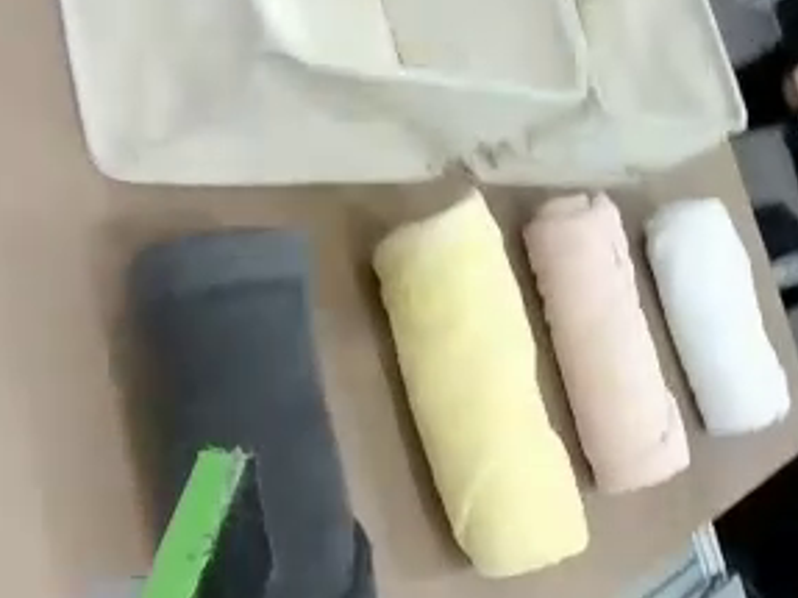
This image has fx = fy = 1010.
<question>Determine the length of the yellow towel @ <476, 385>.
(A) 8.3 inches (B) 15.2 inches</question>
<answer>A</answer>
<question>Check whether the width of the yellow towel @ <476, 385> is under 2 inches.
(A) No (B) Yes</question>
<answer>A</answer>
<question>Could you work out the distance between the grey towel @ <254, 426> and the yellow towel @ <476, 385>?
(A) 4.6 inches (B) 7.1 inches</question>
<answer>B</answer>
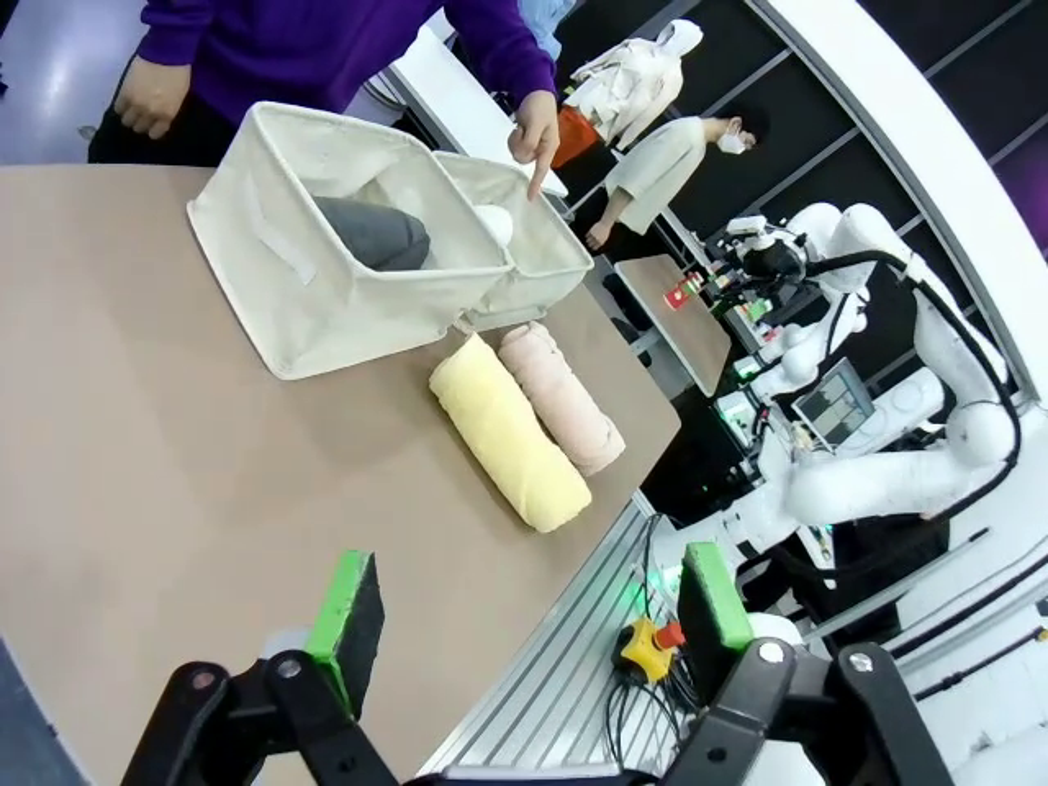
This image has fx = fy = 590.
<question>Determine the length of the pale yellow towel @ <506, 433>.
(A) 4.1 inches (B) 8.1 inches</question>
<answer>B</answer>
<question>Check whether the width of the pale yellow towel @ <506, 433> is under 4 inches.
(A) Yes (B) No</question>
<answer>A</answer>
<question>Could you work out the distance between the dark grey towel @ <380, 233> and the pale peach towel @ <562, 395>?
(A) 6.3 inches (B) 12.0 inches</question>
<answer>B</answer>
